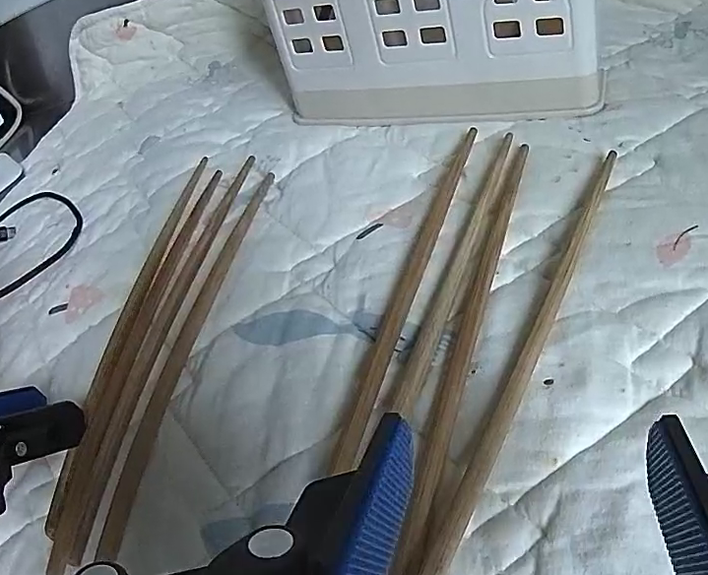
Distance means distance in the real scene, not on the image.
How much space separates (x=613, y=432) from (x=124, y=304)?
0.774 ft

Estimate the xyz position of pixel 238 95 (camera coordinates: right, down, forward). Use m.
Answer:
(-0.093, -0.143, 0.443)

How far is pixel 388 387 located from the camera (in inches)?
8.24

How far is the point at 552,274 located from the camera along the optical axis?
0.732 ft

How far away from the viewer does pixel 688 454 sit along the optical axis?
0.092 metres

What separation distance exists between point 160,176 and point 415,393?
0.840ft

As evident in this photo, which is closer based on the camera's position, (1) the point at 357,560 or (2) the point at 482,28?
(1) the point at 357,560

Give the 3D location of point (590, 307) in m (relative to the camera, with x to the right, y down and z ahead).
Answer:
(0.084, 0.008, 0.206)

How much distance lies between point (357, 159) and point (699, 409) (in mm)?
219

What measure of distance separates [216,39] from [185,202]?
0.249 meters

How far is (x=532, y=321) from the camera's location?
211 mm

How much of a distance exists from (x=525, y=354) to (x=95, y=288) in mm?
233

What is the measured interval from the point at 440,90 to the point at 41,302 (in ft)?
0.847

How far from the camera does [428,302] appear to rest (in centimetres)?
23.2

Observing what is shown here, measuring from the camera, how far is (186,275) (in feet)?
0.962

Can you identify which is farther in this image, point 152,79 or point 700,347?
point 152,79

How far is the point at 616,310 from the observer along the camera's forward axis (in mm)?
202

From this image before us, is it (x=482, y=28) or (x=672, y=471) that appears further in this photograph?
(x=482, y=28)

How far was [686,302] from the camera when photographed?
0.634 ft

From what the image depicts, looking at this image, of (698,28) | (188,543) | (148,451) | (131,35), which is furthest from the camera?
(131,35)

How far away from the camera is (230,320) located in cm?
26.2

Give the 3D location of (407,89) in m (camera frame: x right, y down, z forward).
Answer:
(0.026, -0.111, 0.328)

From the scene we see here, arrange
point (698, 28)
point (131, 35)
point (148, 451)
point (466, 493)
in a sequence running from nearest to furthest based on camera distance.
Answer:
1. point (466, 493)
2. point (148, 451)
3. point (698, 28)
4. point (131, 35)
